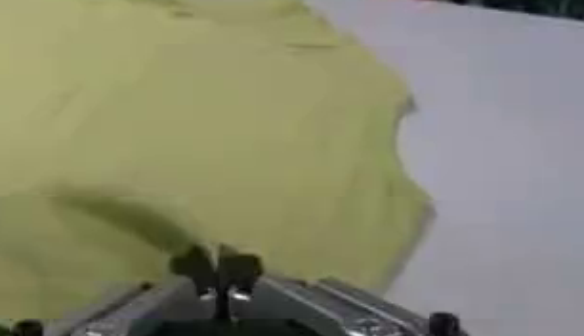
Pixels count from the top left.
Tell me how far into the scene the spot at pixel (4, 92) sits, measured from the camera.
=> ~0.401m
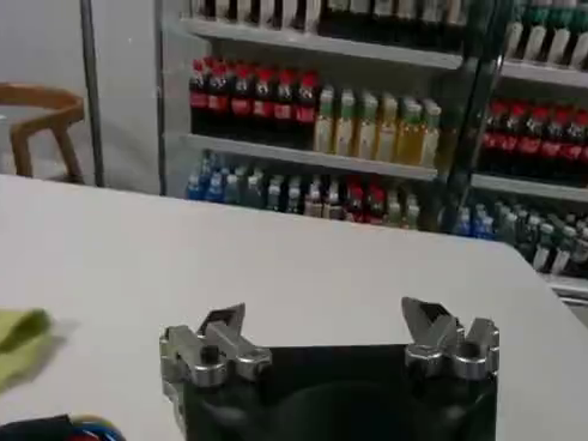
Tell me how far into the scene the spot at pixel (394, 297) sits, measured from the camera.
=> ~0.473m
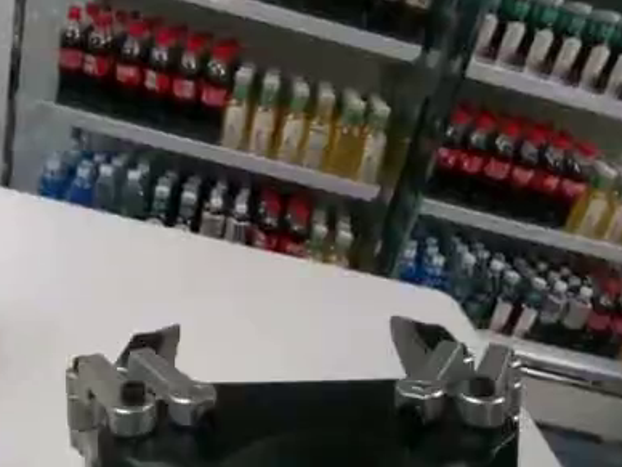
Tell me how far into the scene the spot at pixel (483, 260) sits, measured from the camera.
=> ~1.532m
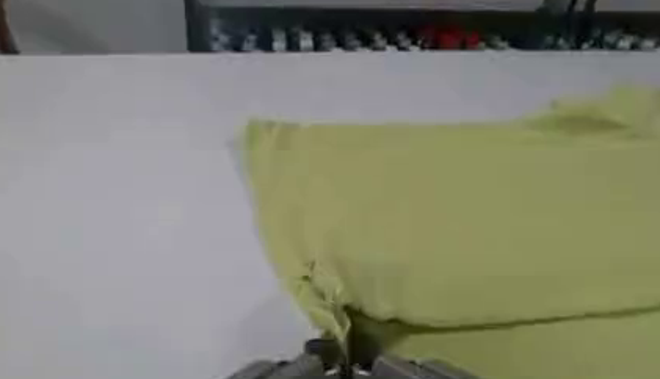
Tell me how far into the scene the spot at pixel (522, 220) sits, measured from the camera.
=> ~0.328m
